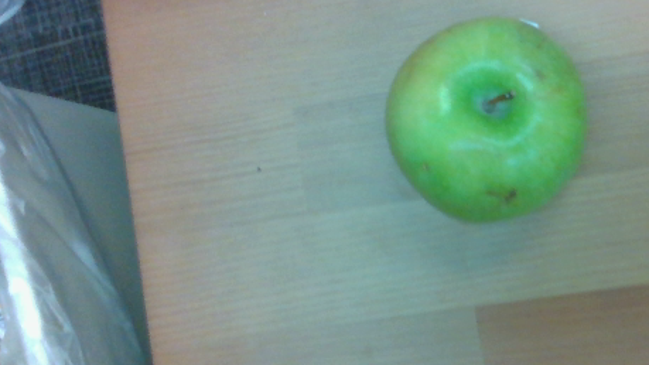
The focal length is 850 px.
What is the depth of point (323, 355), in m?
0.32
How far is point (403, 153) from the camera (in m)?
0.27
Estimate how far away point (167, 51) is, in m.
0.32
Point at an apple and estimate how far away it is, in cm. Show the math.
Location: (487, 119)
Opposite edges: (472, 21), (500, 219)
Size in pixels = sqrt((500 - 472)^2 + (219 - 21)^2) = 200 px
Physical size: about 6.5 cm
Distance from the camera = focal length * physical size / size in pixels = 850 * 6.5 / 200 = 27.6 cm
